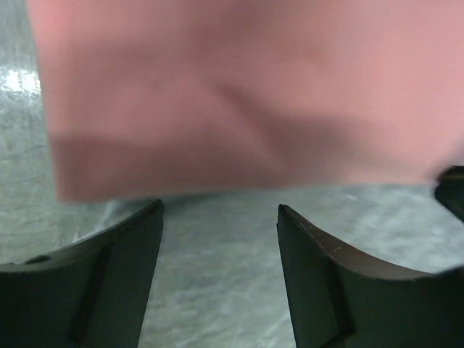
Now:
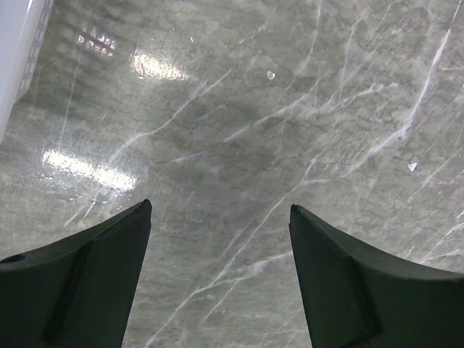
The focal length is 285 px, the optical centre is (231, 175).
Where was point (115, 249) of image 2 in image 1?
on the gripper
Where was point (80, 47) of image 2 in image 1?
out of view
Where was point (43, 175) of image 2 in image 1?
out of view
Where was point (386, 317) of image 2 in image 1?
on the gripper
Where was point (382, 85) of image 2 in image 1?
out of view
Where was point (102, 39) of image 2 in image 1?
out of view
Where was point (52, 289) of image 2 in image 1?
on the gripper
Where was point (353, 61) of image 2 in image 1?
out of view
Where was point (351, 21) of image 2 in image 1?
out of view
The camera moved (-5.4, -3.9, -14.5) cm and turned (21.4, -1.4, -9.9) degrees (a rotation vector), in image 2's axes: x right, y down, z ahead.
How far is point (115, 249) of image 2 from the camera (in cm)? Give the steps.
In image 1: it moves with the camera, so can't triangulate
Depth ≈ 10.6 cm
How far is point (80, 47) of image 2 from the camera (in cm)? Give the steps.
In image 1: out of view, so can't triangulate
Depth ≈ 20.2 cm
